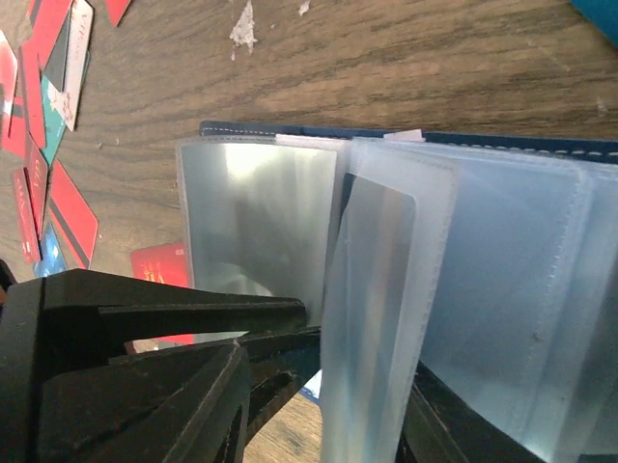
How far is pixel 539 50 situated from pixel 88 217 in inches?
11.11

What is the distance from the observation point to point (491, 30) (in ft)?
0.307

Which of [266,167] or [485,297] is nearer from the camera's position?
[485,297]

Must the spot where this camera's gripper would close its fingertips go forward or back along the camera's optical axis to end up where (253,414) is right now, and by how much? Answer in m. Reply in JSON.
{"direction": "forward", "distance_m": 0.020}

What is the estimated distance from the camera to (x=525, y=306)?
0.091 metres

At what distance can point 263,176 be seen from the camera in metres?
0.142

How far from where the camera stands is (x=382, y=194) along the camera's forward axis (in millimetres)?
99

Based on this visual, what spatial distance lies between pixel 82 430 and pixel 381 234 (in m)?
0.078

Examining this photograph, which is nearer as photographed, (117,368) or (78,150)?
(117,368)

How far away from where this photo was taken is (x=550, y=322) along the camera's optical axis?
89 millimetres

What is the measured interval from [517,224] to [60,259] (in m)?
0.350

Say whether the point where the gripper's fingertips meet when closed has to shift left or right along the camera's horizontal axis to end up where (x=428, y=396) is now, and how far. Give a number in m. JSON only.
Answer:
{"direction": "right", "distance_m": 0.020}

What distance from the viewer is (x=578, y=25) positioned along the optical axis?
0.083 metres

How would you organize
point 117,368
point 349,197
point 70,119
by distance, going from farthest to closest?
point 70,119, point 349,197, point 117,368

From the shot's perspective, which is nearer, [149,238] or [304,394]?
[304,394]

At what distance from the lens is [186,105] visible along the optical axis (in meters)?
0.179

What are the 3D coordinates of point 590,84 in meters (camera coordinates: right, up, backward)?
(0.063, 0.033, -0.083)

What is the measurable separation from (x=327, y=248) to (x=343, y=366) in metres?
0.038

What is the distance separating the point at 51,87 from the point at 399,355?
324mm

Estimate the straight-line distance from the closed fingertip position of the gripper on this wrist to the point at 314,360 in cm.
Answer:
2.9

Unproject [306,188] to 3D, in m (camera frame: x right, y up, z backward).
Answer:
(0.000, 0.015, -0.131)

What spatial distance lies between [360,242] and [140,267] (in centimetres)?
16.7

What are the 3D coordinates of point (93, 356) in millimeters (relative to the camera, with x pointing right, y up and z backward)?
(-62, -36, -108)

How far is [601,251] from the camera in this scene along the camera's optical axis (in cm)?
8.2

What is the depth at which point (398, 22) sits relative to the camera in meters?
0.108

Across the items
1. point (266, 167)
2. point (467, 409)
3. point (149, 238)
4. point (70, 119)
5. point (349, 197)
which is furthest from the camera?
point (70, 119)

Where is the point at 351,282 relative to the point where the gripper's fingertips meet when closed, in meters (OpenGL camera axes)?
(0.012, 0.019, -0.019)
